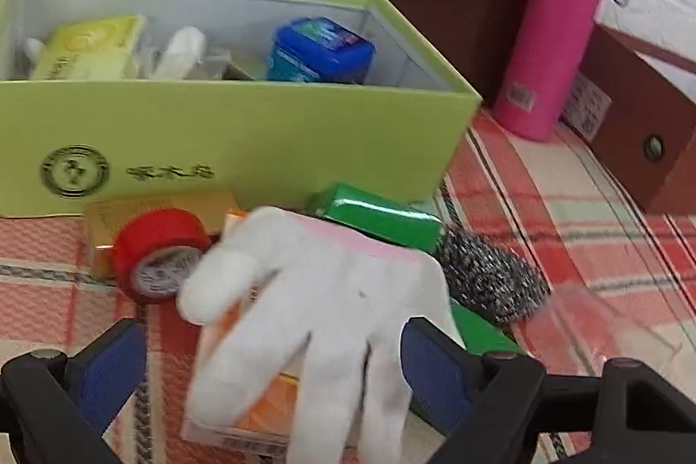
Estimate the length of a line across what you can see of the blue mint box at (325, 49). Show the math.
Actual size ≈ 7.0 cm
Opposite edges: (272, 48), (374, 51)
Apparent size = √((374 - 272)² + (51 - 48)²) = 102 px
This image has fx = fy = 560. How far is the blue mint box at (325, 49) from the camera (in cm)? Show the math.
Distance from the camera = focal length · actual size / apparent size = 560 · 7.0 / 102 = 38.4 cm
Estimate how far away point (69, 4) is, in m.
0.360
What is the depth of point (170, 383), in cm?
23.2
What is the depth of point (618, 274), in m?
0.359
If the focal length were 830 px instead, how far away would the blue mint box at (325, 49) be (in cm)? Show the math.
Distance from the camera = focal length · actual size / apparent size = 830 · 7.0 / 102 = 57.0 cm
